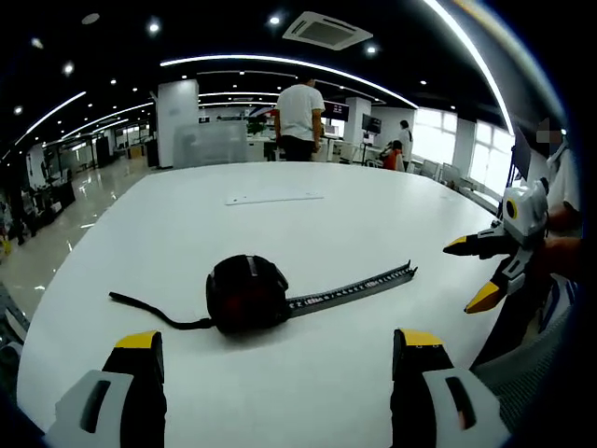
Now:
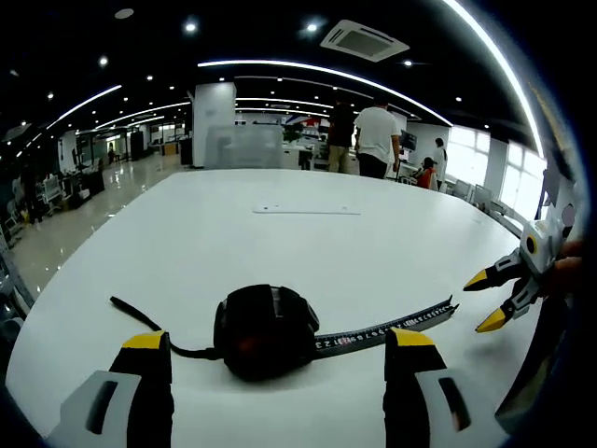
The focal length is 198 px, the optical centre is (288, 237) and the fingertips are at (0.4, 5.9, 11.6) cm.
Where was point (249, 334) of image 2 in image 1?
[234, 294]
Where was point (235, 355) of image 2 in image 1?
[225, 315]
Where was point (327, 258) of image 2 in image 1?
[295, 237]
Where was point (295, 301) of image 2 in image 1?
[266, 265]
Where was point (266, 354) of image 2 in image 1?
[250, 311]
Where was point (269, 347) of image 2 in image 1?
[252, 304]
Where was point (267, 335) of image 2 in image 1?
[249, 292]
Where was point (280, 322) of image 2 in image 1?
[256, 281]
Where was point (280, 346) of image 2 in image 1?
[260, 303]
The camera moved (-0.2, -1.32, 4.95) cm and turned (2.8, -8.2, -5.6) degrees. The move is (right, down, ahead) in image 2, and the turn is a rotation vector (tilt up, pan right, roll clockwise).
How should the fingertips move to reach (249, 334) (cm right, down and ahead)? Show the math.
Match in image 1: (234, 294)
Lens distortion: too large to triangulate
Depth ≈ 13.5 cm
Right of the camera ≈ -3.0 cm
Down from the camera ≈ 7.4 cm
Offset = (right, down, depth) - fingertips = (-3.0, 7.4, 13.5) - (0.4, 5.9, 11.6) = (-3.4, 1.5, 1.9) cm
Between the fingers? no
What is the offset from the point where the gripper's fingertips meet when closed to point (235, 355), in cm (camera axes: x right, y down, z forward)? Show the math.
Match in image 1: (225, 315)
Lens distortion: too large to triangulate
Depth ≈ 14.1 cm
Right of the camera ≈ -4.5 cm
Down from the camera ≈ 9.9 cm
Offset = (right, down, depth) - fingertips = (-4.5, 9.9, 14.1) - (0.4, 5.9, 11.6) = (-4.9, 4.0, 2.5) cm
Between the fingers? no
